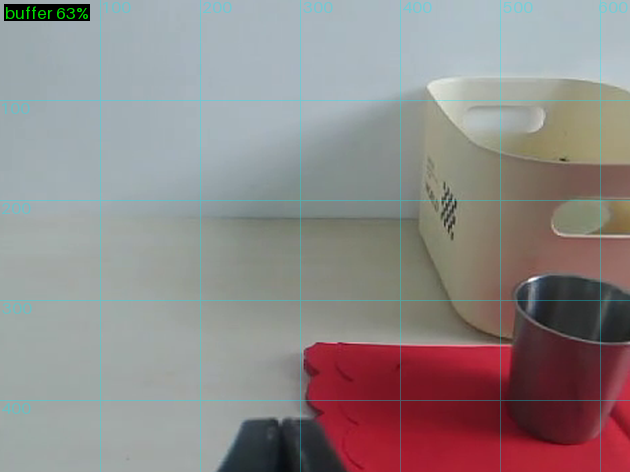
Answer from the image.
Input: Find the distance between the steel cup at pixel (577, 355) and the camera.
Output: 34.5 cm.
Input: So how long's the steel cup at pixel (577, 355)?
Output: 9.8 cm.
